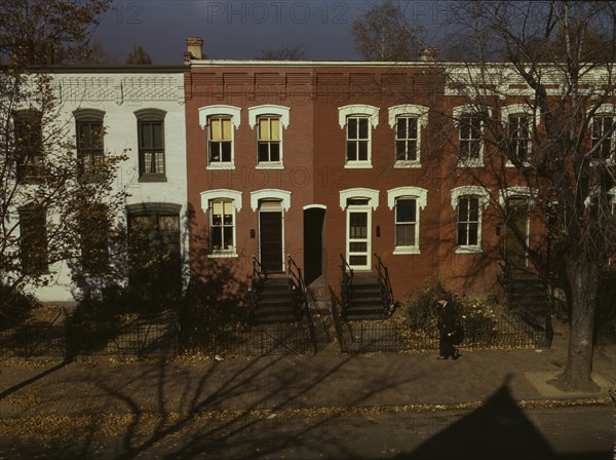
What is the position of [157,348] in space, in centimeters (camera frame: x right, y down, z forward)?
(-411, 324, 1489)

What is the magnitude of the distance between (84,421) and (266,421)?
377 cm

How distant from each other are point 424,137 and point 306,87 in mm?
4211

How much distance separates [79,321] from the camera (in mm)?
16500

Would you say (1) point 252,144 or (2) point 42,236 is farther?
(1) point 252,144

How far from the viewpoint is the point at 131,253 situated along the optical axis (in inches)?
560

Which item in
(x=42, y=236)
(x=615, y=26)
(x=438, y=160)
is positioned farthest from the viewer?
(x=438, y=160)

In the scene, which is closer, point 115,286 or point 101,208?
point 101,208

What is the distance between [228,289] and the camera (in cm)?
1862

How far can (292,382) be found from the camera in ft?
42.6

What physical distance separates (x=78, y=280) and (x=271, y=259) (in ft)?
23.0

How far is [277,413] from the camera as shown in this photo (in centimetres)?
1163

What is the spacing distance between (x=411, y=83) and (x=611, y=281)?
10002 millimetres

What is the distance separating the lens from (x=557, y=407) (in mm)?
11883

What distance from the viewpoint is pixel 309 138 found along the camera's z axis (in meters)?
18.3

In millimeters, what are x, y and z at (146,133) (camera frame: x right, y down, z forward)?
(-5378, -3193, 18125)

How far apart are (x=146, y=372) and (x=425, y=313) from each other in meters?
8.09

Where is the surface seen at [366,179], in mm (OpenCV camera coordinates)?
(1974, -1730, 18547)

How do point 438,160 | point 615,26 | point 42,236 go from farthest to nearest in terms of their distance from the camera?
point 438,160
point 42,236
point 615,26

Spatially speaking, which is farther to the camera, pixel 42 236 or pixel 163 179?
pixel 163 179

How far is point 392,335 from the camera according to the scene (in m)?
15.6

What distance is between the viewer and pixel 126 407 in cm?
1179

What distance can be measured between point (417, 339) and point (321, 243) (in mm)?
6729
